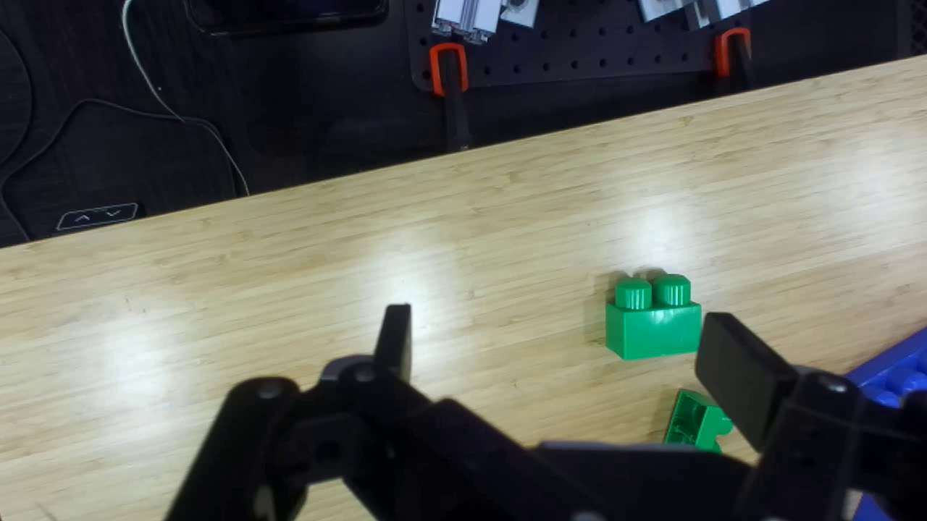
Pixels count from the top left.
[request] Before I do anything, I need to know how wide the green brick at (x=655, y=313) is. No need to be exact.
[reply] 3 inches.
